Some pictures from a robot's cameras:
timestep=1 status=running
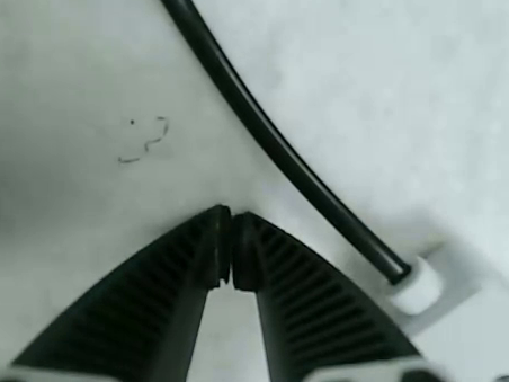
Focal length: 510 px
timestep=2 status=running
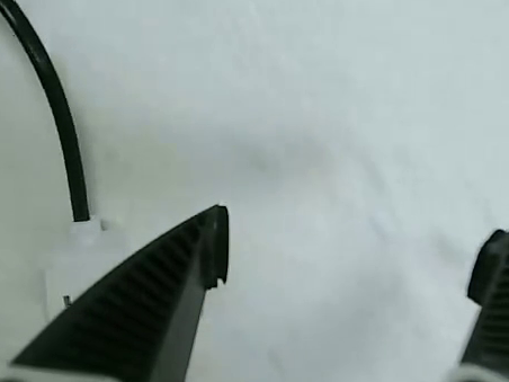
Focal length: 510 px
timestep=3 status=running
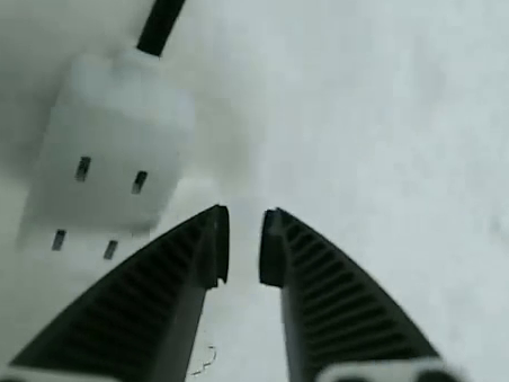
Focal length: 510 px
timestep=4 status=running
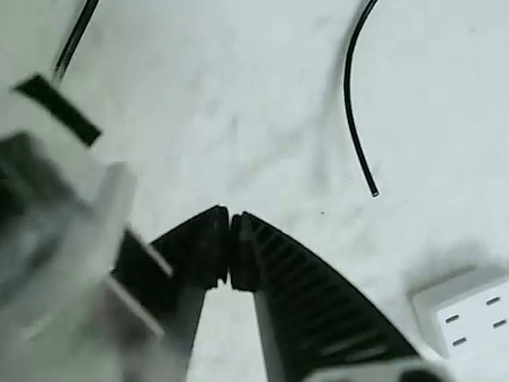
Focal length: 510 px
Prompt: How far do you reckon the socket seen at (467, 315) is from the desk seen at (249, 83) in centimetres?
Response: About 16.1 centimetres.

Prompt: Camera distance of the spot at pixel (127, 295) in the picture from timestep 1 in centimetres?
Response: About 9.6 centimetres.

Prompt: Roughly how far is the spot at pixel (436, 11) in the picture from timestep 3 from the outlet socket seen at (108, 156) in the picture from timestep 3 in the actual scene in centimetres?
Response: About 8.3 centimetres.

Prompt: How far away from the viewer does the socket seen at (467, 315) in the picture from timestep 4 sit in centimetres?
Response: About 26.5 centimetres.

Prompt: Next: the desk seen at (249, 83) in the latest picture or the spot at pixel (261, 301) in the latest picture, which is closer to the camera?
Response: The spot at pixel (261, 301) in the latest picture.

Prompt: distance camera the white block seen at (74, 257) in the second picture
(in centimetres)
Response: About 19.5 centimetres.

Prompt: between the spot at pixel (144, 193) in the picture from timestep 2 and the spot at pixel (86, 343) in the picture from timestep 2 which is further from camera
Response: The spot at pixel (144, 193) in the picture from timestep 2.

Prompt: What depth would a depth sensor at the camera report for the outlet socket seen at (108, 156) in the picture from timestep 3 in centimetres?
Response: About 12.5 centimetres.

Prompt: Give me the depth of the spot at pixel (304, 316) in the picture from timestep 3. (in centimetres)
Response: About 9.5 centimetres.

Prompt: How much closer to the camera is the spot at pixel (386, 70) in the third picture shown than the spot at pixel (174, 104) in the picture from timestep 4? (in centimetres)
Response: 13.8 centimetres.

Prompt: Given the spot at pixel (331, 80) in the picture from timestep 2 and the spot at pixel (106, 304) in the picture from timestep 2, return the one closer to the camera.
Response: The spot at pixel (106, 304) in the picture from timestep 2.

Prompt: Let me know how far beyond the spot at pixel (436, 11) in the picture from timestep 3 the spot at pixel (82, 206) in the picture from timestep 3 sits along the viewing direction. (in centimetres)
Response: About 2.0 centimetres.

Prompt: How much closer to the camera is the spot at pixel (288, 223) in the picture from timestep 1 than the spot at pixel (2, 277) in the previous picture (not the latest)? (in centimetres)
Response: 4.4 centimetres.

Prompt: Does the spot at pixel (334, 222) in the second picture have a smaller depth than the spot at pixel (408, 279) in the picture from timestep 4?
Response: Yes.

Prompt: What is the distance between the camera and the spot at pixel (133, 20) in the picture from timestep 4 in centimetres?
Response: About 26.4 centimetres.

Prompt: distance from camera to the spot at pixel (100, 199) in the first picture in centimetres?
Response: About 12.4 centimetres.

